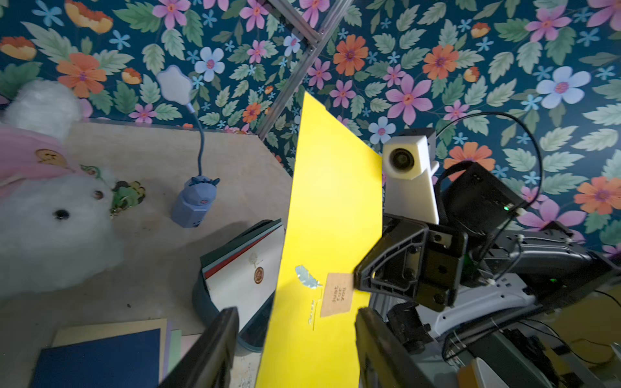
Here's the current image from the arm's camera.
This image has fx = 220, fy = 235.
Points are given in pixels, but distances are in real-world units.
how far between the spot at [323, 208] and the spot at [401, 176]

3.5 inches

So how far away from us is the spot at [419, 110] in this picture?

27.1 inches

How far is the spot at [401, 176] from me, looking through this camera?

7.4 inches

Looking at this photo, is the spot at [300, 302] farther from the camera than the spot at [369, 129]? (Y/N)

N

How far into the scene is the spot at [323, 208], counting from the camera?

5.5 inches

